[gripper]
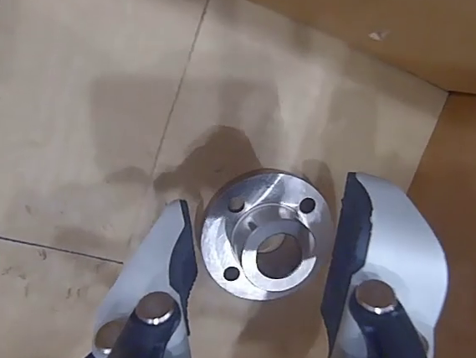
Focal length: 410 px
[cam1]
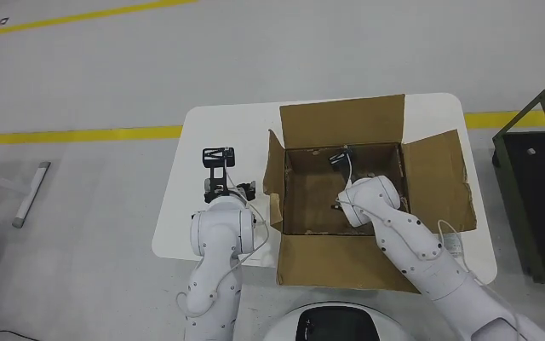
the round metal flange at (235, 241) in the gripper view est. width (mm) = 55
